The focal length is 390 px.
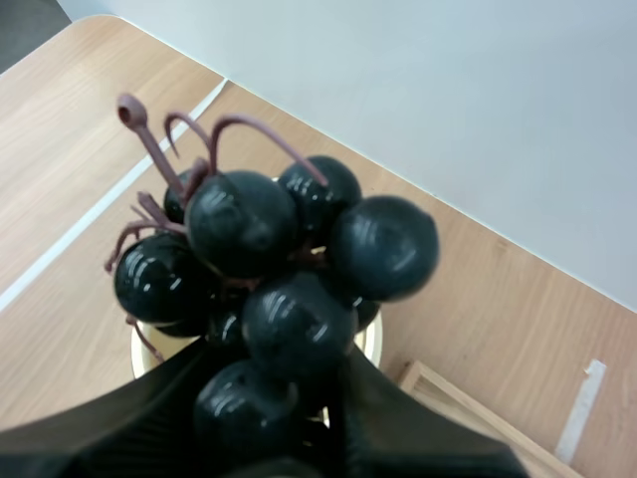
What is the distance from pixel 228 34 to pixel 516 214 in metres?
0.313

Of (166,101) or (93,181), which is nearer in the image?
(93,181)

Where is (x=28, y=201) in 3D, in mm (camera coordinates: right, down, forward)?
(-288, -41, 376)

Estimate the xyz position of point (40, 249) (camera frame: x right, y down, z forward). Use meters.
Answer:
(-0.262, 0.006, 0.356)

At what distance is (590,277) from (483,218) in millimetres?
102

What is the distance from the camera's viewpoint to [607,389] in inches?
12.08

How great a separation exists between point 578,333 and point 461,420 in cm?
13.1

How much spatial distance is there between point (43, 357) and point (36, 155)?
0.212 meters

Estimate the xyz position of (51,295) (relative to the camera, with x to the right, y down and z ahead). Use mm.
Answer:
(-239, 47, 339)

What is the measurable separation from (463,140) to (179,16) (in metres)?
0.316

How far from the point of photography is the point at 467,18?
21.7 centimetres

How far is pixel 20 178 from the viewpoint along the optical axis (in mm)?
386

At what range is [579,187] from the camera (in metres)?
0.264

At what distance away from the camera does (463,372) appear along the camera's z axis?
31.2 cm

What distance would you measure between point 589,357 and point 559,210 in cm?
12.9

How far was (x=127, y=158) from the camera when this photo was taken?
39.5 centimetres

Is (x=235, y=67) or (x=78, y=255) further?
(x=235, y=67)

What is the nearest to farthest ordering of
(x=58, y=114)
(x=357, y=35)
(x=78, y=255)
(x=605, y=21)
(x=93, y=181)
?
(x=605, y=21), (x=357, y=35), (x=78, y=255), (x=93, y=181), (x=58, y=114)

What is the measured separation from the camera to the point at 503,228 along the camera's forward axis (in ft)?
1.152

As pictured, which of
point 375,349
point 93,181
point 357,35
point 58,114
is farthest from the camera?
point 58,114

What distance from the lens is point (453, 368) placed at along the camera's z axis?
314 mm

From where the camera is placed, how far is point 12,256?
35.3cm
